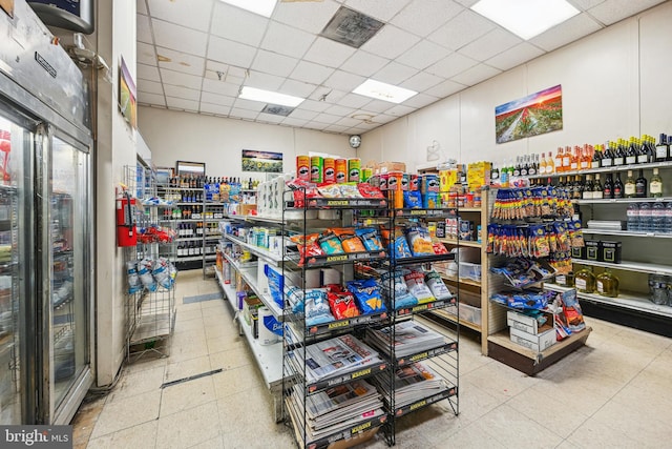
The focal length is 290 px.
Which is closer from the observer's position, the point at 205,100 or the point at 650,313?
the point at 650,313

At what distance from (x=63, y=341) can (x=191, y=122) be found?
21.2 feet

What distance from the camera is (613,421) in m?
1.87

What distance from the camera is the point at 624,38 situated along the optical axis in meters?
3.73

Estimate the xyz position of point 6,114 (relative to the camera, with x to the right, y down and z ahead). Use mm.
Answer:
(-1455, -487, 1268)

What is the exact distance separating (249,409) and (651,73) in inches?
225

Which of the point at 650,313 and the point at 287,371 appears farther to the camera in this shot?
the point at 650,313

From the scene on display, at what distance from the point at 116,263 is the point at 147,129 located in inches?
225

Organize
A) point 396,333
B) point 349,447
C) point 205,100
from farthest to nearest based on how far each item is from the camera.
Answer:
point 205,100 > point 396,333 > point 349,447

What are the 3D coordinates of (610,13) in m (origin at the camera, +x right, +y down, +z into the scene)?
(3.45, -2.65, 3.61)

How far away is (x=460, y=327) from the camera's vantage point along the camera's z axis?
3312 mm

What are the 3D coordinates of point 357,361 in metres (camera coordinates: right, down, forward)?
(0.13, 0.80, 1.68)

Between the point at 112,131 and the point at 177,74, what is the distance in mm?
3762

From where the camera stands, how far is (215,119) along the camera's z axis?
24.4ft

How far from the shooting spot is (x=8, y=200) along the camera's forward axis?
1410 mm

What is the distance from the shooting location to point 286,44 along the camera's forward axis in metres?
4.31

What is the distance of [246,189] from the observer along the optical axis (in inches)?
275

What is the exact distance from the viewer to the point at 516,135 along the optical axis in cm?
498

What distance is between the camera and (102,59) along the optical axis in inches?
81.9

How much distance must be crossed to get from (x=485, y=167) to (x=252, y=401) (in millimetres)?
3187

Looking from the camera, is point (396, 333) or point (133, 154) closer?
point (396, 333)

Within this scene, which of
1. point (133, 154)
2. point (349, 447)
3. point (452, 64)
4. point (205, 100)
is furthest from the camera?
point (205, 100)

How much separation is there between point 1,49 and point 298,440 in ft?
7.32
